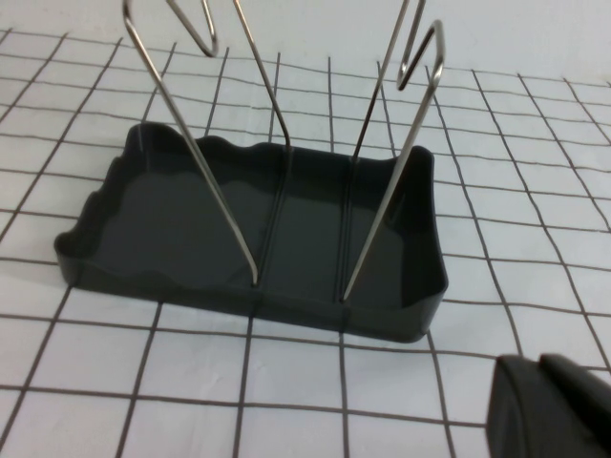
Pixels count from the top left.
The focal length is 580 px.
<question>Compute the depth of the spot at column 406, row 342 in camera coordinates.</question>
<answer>I'd estimate 32.0 centimeters.</answer>
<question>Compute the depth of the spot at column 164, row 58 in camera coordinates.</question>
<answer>I'd estimate 53.0 centimeters.</answer>
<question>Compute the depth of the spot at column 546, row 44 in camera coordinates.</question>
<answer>I'd estimate 57.2 centimeters.</answer>
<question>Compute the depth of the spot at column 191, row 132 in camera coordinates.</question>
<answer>I'd estimate 44.8 centimeters.</answer>
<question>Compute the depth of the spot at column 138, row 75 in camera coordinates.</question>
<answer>I'd estimate 50.1 centimeters.</answer>
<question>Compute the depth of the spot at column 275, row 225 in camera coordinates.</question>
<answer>I'd estimate 38.0 centimeters.</answer>
